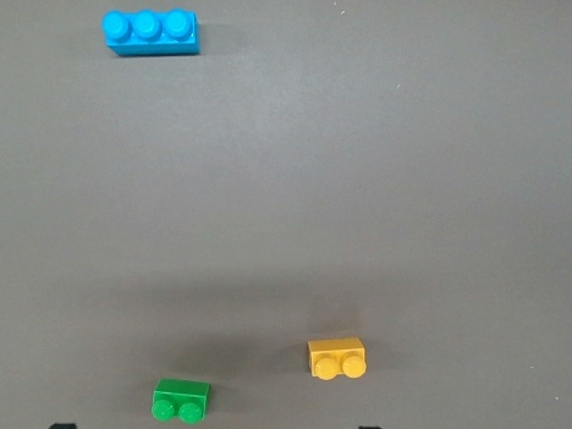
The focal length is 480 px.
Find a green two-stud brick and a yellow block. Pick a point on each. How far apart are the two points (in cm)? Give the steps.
Green two-stud brick: pixel (181, 401), depth ≈ 55.4 cm
Yellow block: pixel (336, 358), depth ≈ 54.4 cm
Difference in the image plane ≈ 18.7 cm
Depth difference = 55.4 − 54.4 = 1.0 cm
Total distance = √(difference in the image plane² + depth difference²) = √(18.7² + 1.0²) = 18.7 cm
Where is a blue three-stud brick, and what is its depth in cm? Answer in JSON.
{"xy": [152, 31], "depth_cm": 47.8}
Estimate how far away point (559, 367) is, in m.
0.583
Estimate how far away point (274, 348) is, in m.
0.584
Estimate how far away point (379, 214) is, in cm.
55.4
